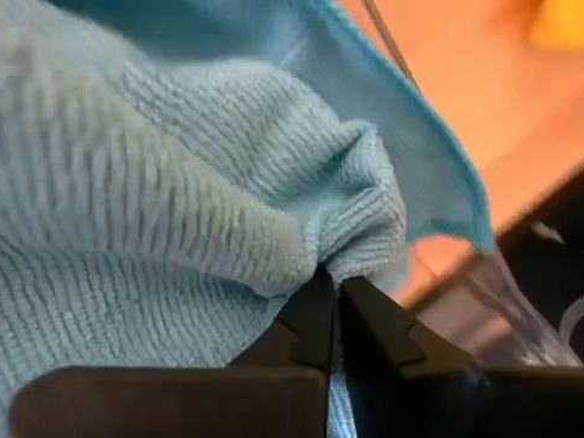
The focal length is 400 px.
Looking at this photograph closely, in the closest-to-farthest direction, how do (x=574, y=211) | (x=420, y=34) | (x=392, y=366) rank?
(x=392, y=366), (x=420, y=34), (x=574, y=211)

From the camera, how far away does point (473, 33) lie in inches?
7.20

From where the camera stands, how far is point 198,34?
0.455 ft

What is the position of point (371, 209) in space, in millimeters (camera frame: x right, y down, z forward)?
(21, -2, 105)

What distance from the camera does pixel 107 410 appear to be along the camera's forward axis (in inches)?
1.37

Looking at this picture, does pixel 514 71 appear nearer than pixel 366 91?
No

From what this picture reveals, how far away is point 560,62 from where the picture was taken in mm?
203

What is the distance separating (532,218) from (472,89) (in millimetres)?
111

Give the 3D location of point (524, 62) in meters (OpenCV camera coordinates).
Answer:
(0.119, -0.080, 0.198)

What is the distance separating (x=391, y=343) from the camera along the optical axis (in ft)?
0.214

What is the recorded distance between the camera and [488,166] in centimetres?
22.6

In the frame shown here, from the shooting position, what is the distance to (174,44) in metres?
0.140

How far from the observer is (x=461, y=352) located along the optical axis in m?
0.062

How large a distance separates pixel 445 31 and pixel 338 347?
15.8 centimetres

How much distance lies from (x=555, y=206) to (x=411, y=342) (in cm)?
24.8

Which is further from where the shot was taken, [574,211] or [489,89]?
[574,211]

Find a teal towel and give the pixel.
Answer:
[140,183]

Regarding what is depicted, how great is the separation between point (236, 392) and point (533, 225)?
0.282m
